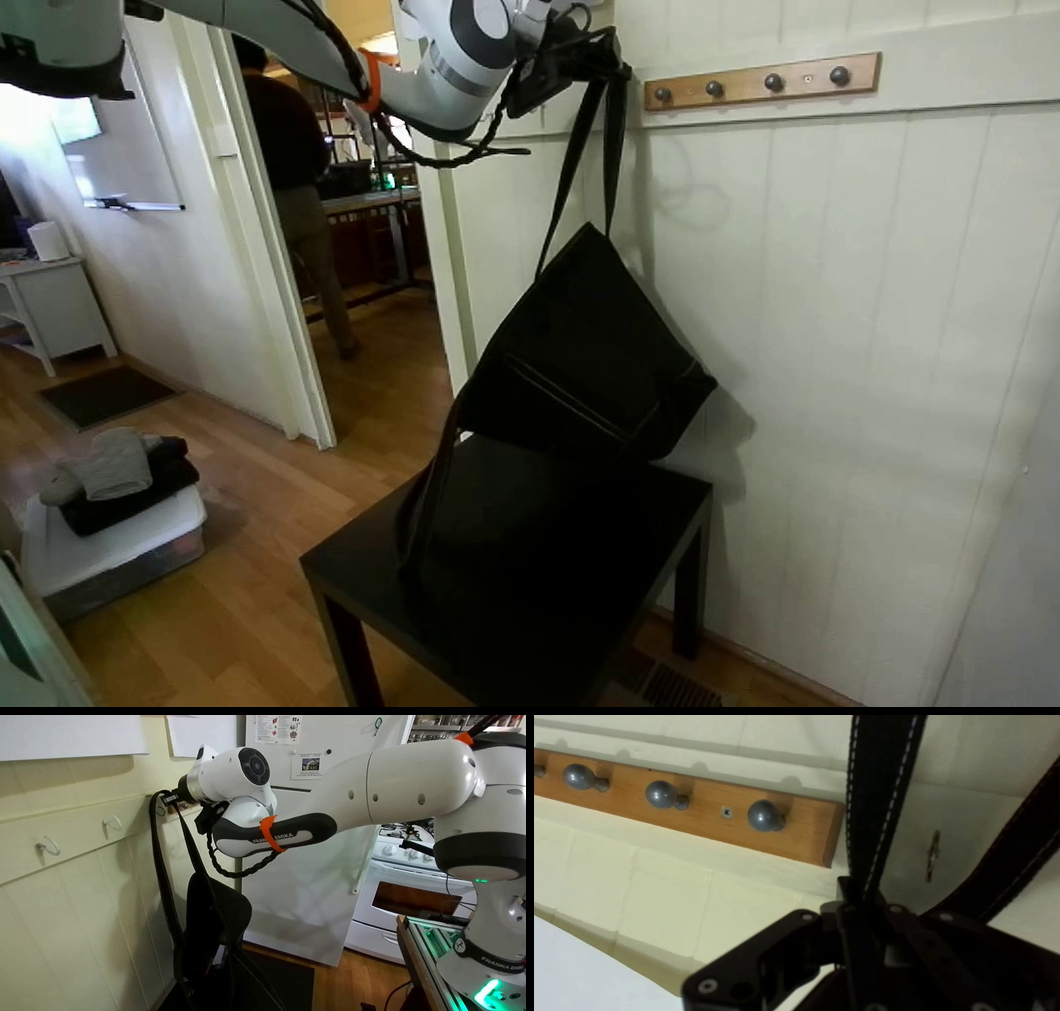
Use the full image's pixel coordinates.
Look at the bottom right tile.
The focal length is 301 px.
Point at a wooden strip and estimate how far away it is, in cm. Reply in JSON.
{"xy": [710, 810], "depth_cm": 22.3}
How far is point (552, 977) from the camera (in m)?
0.292
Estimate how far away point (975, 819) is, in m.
0.184
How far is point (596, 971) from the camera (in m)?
0.270
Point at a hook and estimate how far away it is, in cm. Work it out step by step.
Pixel: (932, 856)
Endpoints: (928, 882), (938, 830)
Size in the image = sqrt((938 - 928)**2 + (882 - 830)**2) = 53 px
Real size ~ 3.2 cm
Depth = focal length * real size / size in the image = 301 * 3.2 / 53 = 18.2 cm
